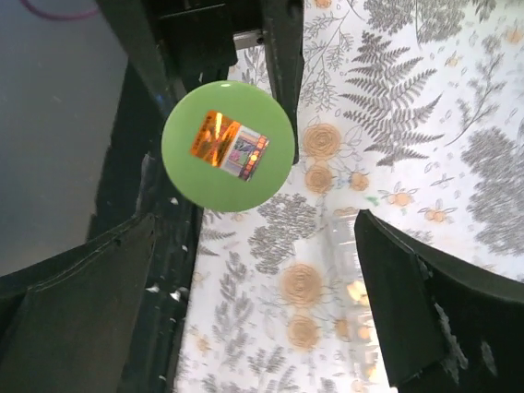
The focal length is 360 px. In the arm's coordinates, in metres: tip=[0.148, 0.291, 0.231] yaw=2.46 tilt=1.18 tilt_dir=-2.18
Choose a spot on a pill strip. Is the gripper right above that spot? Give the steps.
Pill strip: at (350, 265)
Spot straight below the gripper: (255, 222)
Offset right in the image ≈ 0.050 m
Offset up in the image ≈ -0.006 m
Image right, in the arm's axes = (cos(yaw), sin(yaw)) = (cos(2.46), sin(2.46)) = (-0.777, 0.630)
Image up, in the arm's axes = (-sin(yaw), cos(yaw)) = (-0.630, -0.777)
Move = offset right × image right + offset up × image up = 0.050 × (-0.777, 0.630) + (-0.006) × (-0.630, -0.777) = (-0.035, 0.036) m
Target = tip + move = (0.148, 0.291) + (-0.035, 0.036) = (0.113, 0.327) m
Distance to move = √((-0.035)² + 0.036²) = 0.050 m
Lined up (within 0.02 m)? 0.050 ≥ 0.02, so no
